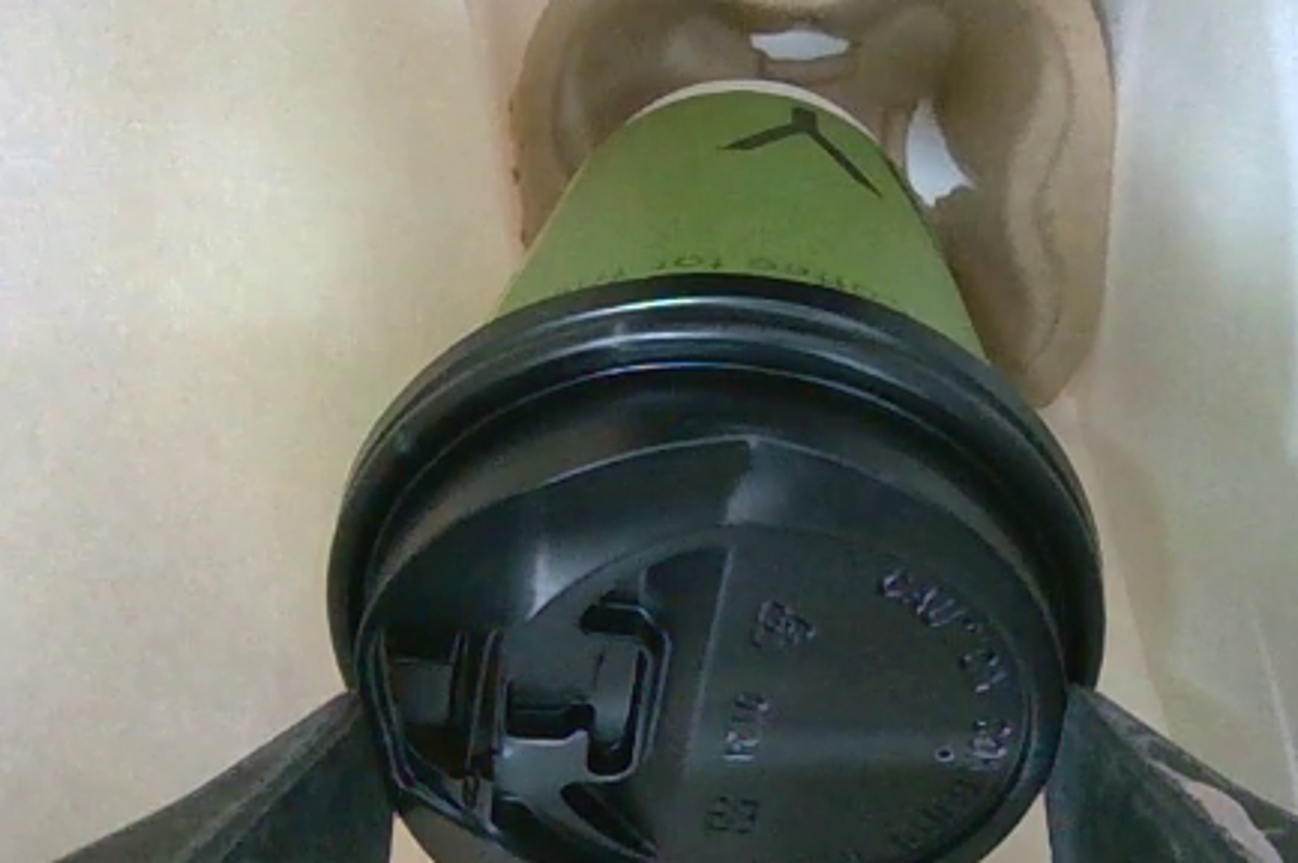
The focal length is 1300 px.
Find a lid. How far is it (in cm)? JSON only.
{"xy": [711, 567], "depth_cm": 12.7}
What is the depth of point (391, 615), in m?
0.129
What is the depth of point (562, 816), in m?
0.145
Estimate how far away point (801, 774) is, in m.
0.143
